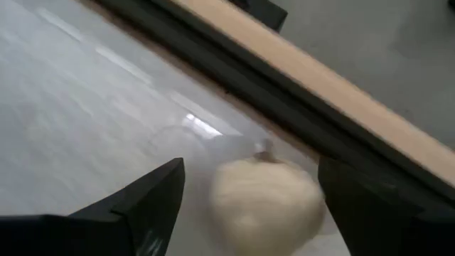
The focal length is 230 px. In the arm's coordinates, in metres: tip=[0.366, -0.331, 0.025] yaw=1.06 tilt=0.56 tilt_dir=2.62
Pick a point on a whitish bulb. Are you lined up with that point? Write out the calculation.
Whitish bulb: at (264, 203)
Going straight down, the gripper lands at: (252, 168)
Gap right in the image ≈ 0.004 m
Gap up in the image ≈ -0.016 m
Image right, in the arm's axes = (cos(yaw), sin(yaw)) = (cos(1.06), sin(1.06)) = (0.489, 0.872)
Image up, in the arm's axes = (-sin(yaw), cos(yaw)) = (-0.872, 0.489)
Move = gap right × image right + gap up × image up = 0.004 × (0.489, 0.872) + (-0.016) × (-0.872, 0.489) = (0.016, -0.004) m
Target = tip + move = (0.366, -0.331) + (0.016, -0.004) = (0.382, -0.335) m
Length of the move = √(0.016² + (-0.004)²) = 0.016 m
Lined up (within 0.02 m)? 0.016 < 0.02, so yes
